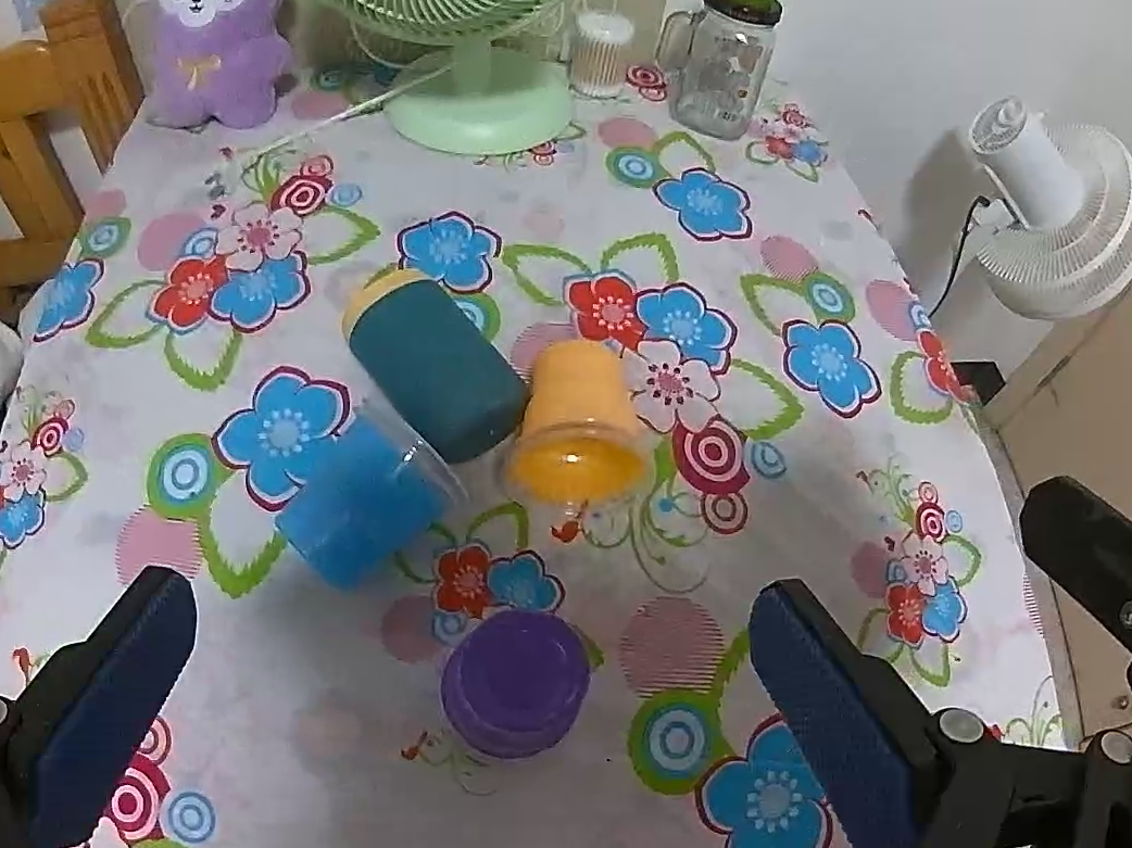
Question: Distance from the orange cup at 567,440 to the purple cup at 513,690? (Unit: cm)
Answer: 14.0 centimetres

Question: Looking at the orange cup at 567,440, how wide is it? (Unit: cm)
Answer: 6.4 centimetres

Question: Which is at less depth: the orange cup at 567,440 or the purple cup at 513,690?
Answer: the purple cup

